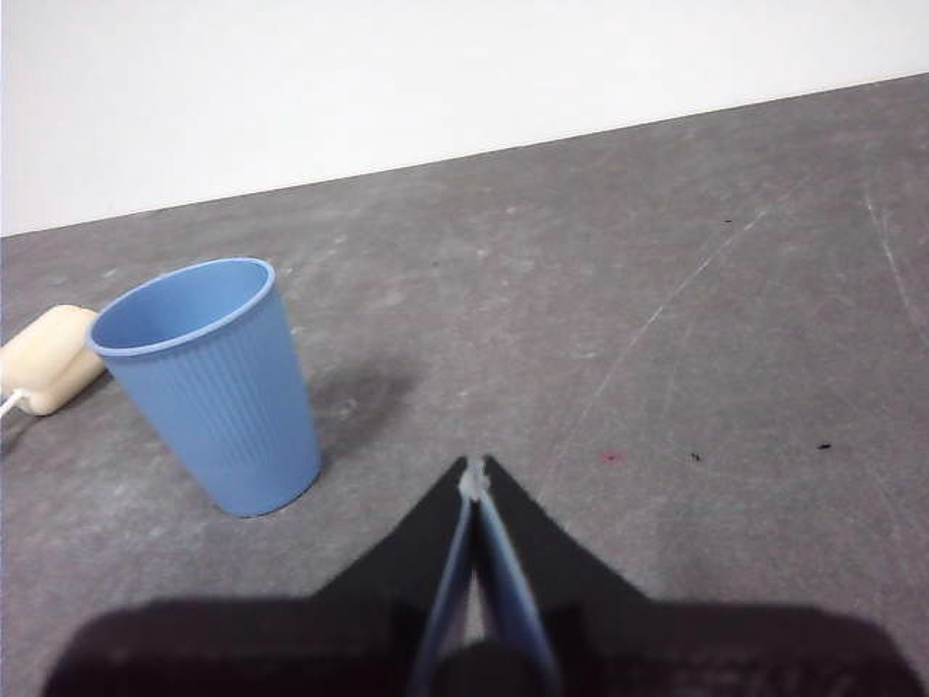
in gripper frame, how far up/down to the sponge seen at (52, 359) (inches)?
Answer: 4 inches down
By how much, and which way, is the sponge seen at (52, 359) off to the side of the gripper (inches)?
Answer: 11 inches left
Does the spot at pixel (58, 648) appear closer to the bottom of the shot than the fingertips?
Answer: yes
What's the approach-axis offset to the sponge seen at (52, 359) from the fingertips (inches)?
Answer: 12 inches
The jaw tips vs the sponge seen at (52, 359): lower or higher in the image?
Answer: lower
